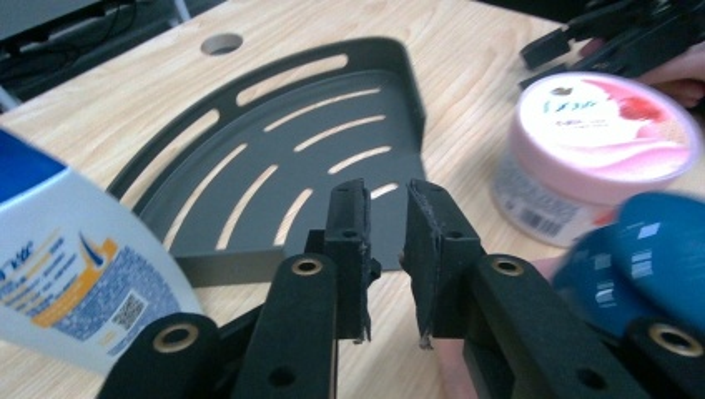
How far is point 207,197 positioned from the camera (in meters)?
0.279

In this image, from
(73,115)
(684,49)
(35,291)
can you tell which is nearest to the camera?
(35,291)

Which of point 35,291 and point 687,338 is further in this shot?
point 35,291

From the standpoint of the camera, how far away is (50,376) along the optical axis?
20.6 centimetres

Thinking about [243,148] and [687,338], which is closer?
[687,338]

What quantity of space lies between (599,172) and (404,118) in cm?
16.6

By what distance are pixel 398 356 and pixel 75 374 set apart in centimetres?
18.6

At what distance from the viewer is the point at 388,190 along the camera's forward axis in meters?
0.274

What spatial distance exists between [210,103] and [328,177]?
0.118 meters

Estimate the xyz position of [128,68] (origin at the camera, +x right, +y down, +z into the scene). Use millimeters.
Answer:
(-250, -146, 400)

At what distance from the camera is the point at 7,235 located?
11.6 cm

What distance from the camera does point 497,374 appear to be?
6.7 cm

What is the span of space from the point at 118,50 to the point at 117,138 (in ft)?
5.534

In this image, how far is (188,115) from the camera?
0.285m

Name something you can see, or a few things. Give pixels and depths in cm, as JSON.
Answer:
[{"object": "round pink-lidded jar", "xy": [596, 150], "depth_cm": 19.8}, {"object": "white bottle", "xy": [70, 275], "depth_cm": 13.4}]

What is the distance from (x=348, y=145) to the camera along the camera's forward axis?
0.305 m

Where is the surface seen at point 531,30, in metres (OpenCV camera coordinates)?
(0.202, -0.191, 0.405)

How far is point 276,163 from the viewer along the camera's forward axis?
0.297m
